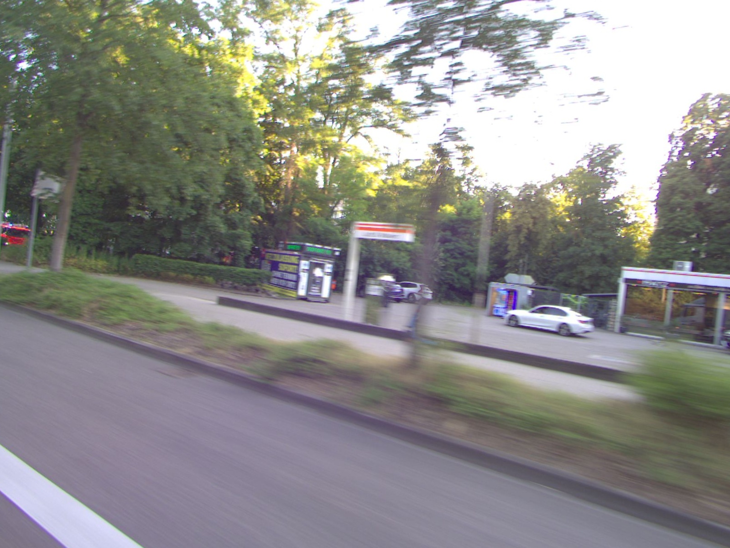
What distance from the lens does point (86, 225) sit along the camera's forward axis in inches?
1024

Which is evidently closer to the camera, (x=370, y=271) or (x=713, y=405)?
(x=713, y=405)

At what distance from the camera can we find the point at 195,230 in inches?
1065

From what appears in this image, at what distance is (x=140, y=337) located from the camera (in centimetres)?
807

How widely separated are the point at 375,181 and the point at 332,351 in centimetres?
346

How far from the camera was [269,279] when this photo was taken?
88.7ft

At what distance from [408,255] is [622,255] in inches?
770

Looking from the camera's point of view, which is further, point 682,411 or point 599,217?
point 599,217

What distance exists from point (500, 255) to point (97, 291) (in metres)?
47.9

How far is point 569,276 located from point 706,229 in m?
15.3

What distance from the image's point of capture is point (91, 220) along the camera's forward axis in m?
26.0

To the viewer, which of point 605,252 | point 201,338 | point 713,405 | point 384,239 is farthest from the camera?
point 605,252

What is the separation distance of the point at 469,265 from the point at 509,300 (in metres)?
14.7

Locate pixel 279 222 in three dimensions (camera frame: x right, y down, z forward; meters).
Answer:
(-7.30, -4.22, 39.03)

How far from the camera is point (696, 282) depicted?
85.4 feet

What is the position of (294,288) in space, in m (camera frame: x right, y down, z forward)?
(-4.19, 0.86, 27.25)

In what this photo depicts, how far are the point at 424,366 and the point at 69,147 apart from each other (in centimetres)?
1109

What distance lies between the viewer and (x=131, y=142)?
11596 millimetres

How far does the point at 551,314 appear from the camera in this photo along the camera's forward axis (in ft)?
78.2

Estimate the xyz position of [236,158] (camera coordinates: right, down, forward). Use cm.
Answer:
(-370, -319, 1323)

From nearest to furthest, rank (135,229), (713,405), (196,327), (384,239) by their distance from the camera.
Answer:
(713,405) → (196,327) → (384,239) → (135,229)

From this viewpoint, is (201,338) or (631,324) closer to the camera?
(201,338)

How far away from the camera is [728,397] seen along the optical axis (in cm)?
431
